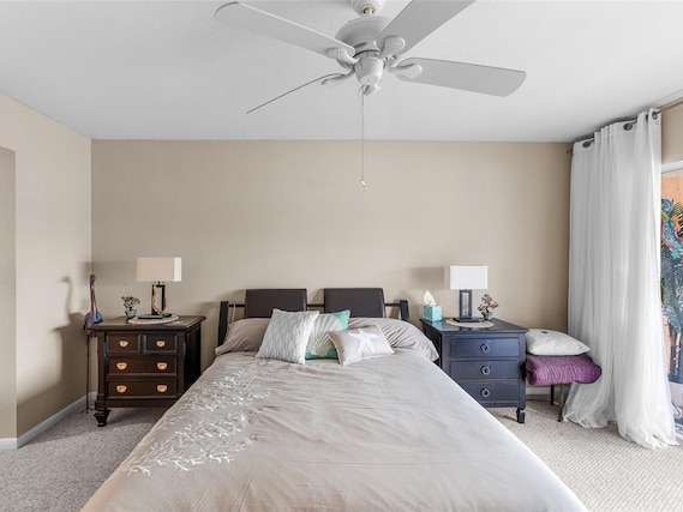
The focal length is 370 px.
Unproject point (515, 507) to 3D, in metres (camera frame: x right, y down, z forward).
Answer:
(0.56, 0.81, 1.23)

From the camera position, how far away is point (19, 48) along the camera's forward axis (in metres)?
2.02

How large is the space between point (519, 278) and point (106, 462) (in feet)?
12.9

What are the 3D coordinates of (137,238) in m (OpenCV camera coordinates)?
(-2.04, -0.18, 3.62)

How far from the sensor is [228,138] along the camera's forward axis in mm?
3614

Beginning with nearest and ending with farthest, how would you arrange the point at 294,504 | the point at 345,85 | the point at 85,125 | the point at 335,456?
the point at 294,504 → the point at 335,456 → the point at 345,85 → the point at 85,125

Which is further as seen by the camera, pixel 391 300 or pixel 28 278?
pixel 391 300

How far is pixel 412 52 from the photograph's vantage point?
2.15 m

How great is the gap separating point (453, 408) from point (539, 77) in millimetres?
2156

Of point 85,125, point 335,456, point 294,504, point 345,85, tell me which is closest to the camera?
point 294,504

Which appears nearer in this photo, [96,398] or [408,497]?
[408,497]

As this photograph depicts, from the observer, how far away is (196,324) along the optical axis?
3.37 metres

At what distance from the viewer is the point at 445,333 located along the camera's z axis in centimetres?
321

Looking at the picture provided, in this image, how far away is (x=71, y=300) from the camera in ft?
11.0

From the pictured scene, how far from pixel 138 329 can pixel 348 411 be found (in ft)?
7.07

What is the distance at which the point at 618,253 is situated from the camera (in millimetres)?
3215

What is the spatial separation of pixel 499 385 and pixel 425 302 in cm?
95

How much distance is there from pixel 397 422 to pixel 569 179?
3375mm

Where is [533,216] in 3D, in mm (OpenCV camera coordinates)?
(1955, -404, 3883)

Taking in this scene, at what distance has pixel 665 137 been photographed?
3.03m

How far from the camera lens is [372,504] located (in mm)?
1202

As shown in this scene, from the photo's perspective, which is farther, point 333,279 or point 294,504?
point 333,279

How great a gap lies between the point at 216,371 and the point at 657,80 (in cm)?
358
